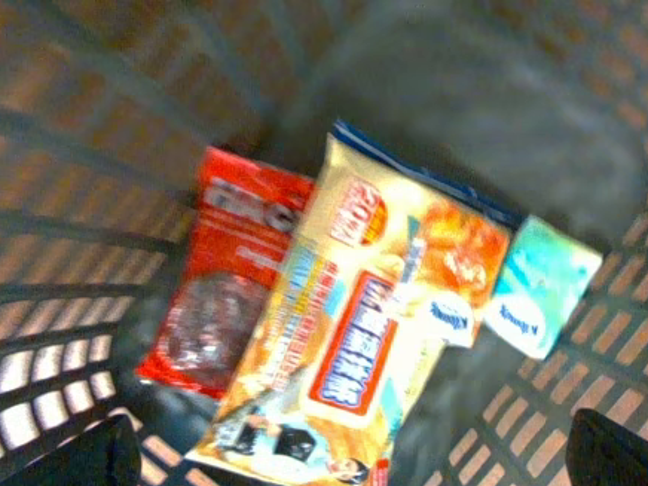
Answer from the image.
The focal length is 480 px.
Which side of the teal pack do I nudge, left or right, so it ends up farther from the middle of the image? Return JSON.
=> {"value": "left"}
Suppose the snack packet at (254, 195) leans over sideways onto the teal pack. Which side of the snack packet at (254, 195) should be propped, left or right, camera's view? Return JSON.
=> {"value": "right"}
